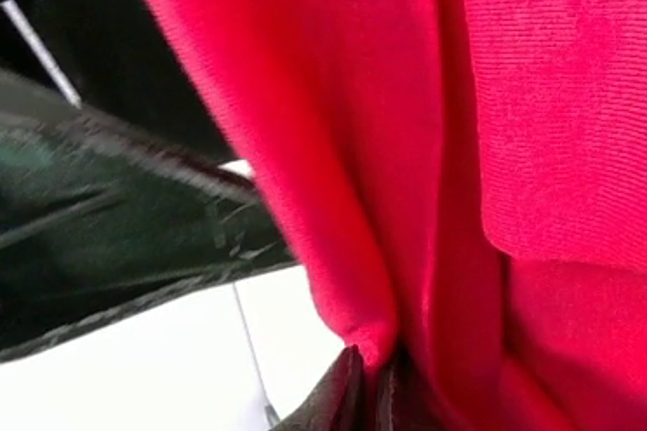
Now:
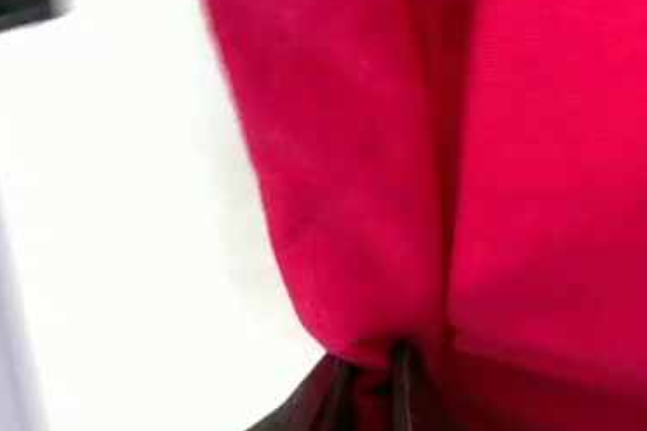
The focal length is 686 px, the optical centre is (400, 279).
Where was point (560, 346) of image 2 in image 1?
[511, 231]
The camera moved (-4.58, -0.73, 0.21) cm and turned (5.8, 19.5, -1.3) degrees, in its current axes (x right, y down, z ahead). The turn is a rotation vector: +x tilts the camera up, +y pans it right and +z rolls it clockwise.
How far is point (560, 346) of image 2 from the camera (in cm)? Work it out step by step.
Same point in image 1: (511, 231)
Lens distortion: small
Without the rotation = (511, 231) rotated by (-5.8, -19.5, 1.3) degrees = (275, 301)
Shift in x = 275 - 560 = -285 px
Pixels from centre = 275 - 400 = -125 px
Depth = (focal length · move right - pixels from centre · move ahead) / shift = (686 · (-4.58) - (-125) · 0.21) / (-285) = (-3141.88 - (-26.25)) / (-285) = -3115.63 / (-285) = 10.9 cm
